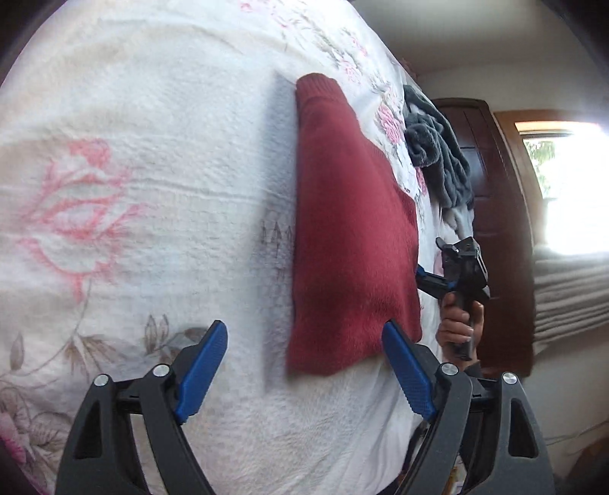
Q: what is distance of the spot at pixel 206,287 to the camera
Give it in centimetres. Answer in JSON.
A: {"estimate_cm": 11.2}
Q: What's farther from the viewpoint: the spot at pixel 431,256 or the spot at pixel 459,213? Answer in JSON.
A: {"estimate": "spot at pixel 459,213"}
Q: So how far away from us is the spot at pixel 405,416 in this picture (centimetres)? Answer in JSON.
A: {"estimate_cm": 35.5}
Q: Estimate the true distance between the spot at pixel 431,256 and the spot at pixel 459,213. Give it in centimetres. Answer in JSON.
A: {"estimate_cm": 41.3}
